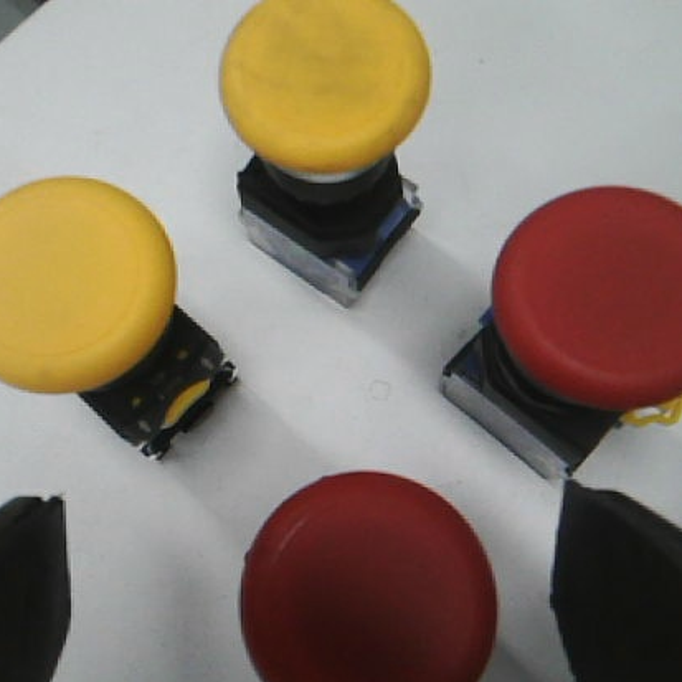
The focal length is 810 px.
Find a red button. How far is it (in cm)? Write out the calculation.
Pixel: (369, 603)
Endpoints: (241, 606), (496, 606)
Apparent size = 496 - 241 = 255 px
Real size ≈ 3.8 cm
Depth = focal length * real size / apparent size = 810 * 3.8 / 255 = 12.1 cm
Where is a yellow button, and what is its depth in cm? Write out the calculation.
Pixel: (65, 271)
Endpoints: (62, 177), (62, 392)
Apparent size = 392 - 177 = 215 px
Real size ≈ 3.8 cm
Depth = focal length * real size / apparent size = 810 * 3.8 / 215 = 14.3 cm
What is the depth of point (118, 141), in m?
0.226
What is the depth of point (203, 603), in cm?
19.3
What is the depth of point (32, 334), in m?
0.132
